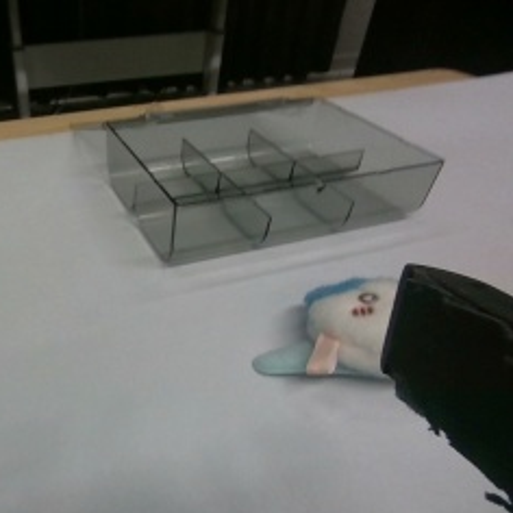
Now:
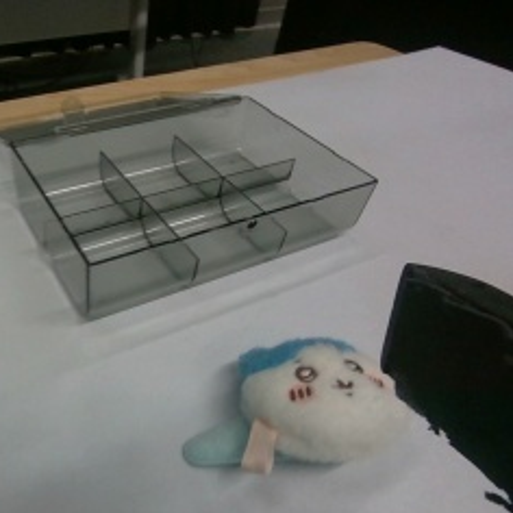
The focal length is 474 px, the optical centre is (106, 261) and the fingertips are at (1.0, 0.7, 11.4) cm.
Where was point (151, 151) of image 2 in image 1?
[227, 147]
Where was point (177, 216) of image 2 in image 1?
[250, 189]
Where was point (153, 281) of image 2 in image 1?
[229, 239]
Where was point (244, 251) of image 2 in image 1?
[312, 223]
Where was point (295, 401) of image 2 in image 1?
[357, 316]
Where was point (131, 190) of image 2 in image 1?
[210, 167]
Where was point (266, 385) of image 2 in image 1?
[330, 306]
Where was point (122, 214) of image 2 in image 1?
[201, 190]
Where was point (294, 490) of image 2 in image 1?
[354, 400]
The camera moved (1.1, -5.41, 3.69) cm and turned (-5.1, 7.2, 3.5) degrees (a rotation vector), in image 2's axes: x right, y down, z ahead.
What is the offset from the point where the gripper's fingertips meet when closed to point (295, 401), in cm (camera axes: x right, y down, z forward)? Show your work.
Same point in image 1: (357, 316)
Lens distortion: small
With the camera's turn undone = (357, 316) rotated by (5.1, -7.2, -3.5) degrees = (286, 259)
Parallax in y = 259 - 401 = -142 px
Pixels from centre = 259 - 261 = -2 px
Depth = (focal length * move down - pixels from centre * move ahead) / parallax = (474 * (-5.41) - (-2) * 3.69) / (-142) = (-2564.34 - (-7.38)) / (-142) = -2556.96 / (-142) = 18.0 cm
Right of the camera = (x - centre x) * depth / focal length = (295 - 106) * 18.0 / 474 = 7.2 cm
Down from the camera = (y - centre y) * depth / focal length = (401 - 261) * 18.0 / 474 = 5.3 cm
Offset = (right, down, depth) - fingertips = (7.2, 5.3, 18.0) - (1.0, 0.7, 11.4) = (6.2, 4.6, 6.6) cm
Between the fingers? no
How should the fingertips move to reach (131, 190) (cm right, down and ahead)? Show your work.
Same point in image 1: (210, 167)
Lens distortion: small
With the camera's turn undone = (210, 167) rotated by (5.1, -7.2, -3.5) degrees = (143, 120)
Parallax in y = 120 - 190 = -70 px
Pixels from centre = 120 - 261 = -141 px
Depth = (focal length * move down - pixels from centre * move ahead) / parallax = (474 * (-5.41) - (-141) * 3.69) / (-70) = (-2564.34 - (-520.29)) / (-70) = -2044.05 / (-70) = 29.2 cm
Right of the camera = (x - centre x) * depth / focal length = (131 - 106) * 29.2 / 474 = 1.5 cm
Down from the camera = (y - centre y) * depth / focal length = (190 - 261) * 29.2 / 474 = -4.4 cm
Offset = (right, down, depth) - fingertips = (1.5, -4.4, 29.2) - (1.0, 0.7, 11.4) = (0.5, -5.1, 17.8) cm
Between the fingers? no
